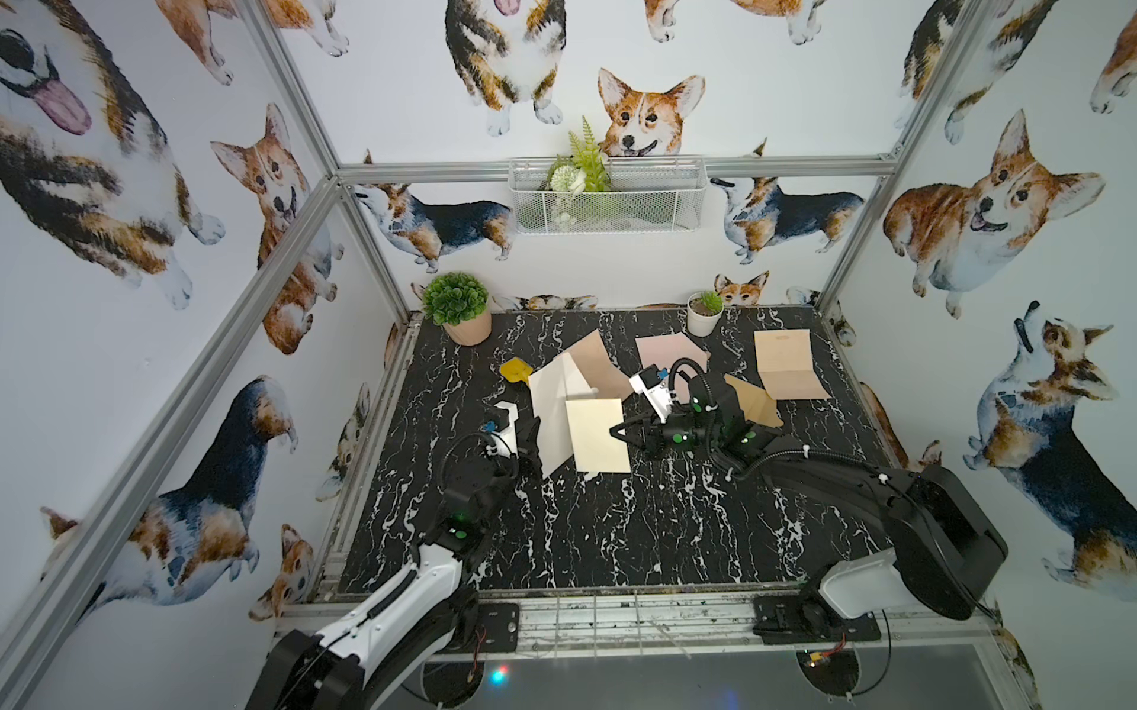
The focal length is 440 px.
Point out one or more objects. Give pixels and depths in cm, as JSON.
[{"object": "small plant in white pot", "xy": [704, 308], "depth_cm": 113.1}, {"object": "green plant in terracotta pot", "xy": [456, 302], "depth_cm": 103.6}]
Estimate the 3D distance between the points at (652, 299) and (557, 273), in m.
0.281
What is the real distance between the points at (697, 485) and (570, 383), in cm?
34.0
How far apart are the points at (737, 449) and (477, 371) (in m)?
0.703
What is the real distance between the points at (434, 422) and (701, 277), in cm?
78.2
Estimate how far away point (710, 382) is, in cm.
67.0
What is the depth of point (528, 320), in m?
1.229
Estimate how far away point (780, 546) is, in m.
0.841
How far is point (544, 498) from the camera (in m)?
0.902
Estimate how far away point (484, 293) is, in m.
1.084
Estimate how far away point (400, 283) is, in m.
1.197
